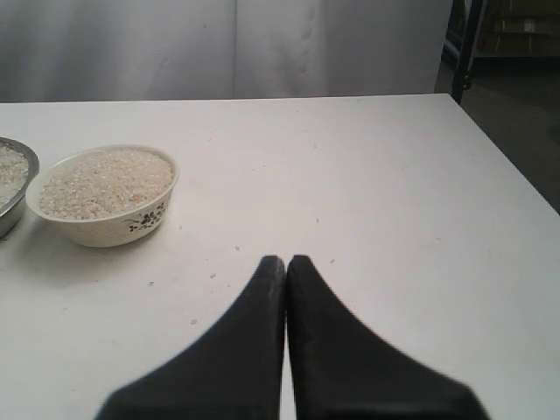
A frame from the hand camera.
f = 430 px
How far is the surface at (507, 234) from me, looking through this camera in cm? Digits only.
41.1
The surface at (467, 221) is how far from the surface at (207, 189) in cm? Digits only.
26.9
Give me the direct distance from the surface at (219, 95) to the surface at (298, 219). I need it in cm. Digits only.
52.4
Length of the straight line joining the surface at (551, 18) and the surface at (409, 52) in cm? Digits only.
277.4
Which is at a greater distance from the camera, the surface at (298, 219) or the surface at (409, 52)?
surface at (409, 52)
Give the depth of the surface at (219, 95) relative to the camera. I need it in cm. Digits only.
88.0
